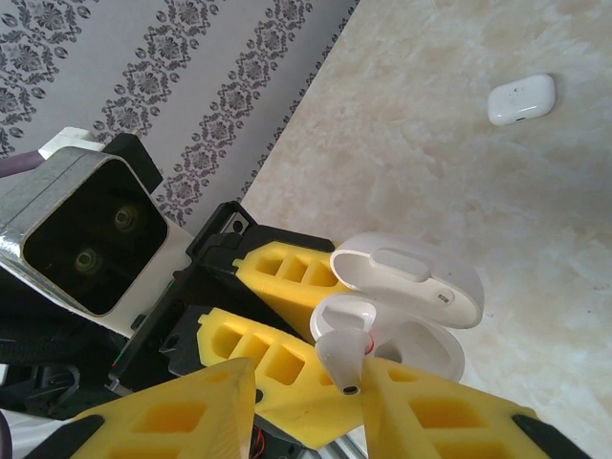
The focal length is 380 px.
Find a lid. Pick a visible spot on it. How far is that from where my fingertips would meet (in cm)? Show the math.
Where the fingertips would meet: at (308, 375), depth ≈ 9.3 cm
Lid: at (411, 276), depth ≈ 9.9 cm
Ahead = object depth - fingertip depth = 9.9 - 9.3 = 0.6 cm
Right of the fingertips ≈ 2.7 cm
Down from the fingertips ≈ -2.4 cm
Straight-line distance = sqrt(ahead^2 + right^2 + down^2) = sqrt(0.6^2 + 2.7^2 + (-2.4)^2) = 3.7 cm
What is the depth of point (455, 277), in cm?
9.7
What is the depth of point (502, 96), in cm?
37.9
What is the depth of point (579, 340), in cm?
28.8
